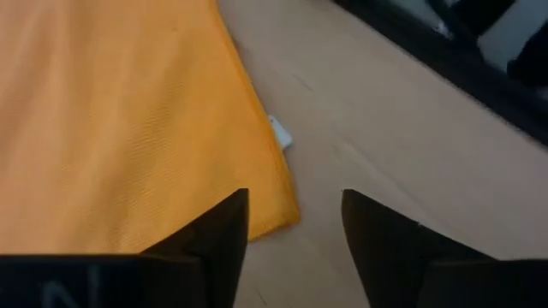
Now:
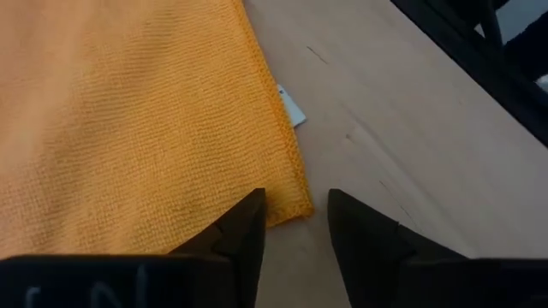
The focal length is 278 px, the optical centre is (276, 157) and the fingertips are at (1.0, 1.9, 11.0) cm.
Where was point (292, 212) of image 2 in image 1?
[283, 223]
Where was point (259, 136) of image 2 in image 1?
[254, 158]
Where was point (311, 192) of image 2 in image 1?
[299, 203]
